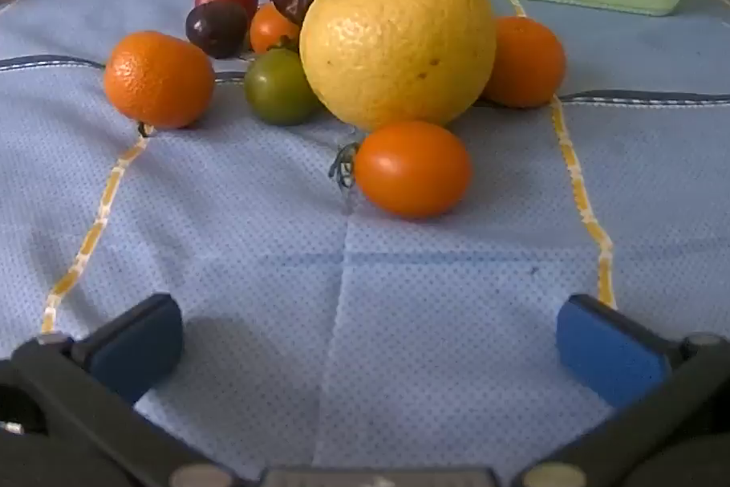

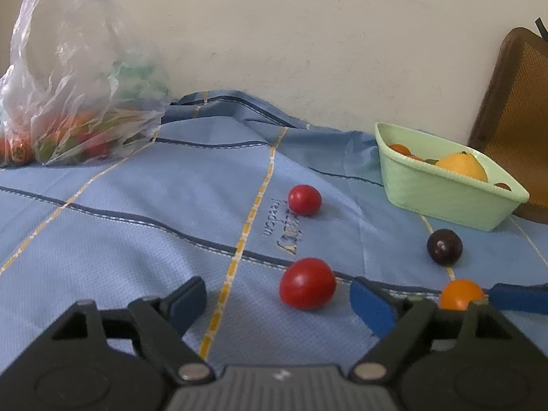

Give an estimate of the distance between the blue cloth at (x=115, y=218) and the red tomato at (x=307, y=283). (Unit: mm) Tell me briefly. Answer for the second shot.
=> My estimate is 150 mm.
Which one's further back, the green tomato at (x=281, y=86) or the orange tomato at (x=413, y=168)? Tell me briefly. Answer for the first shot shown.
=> The green tomato is more distant.
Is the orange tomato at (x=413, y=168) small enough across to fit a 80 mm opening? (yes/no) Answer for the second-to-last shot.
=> yes
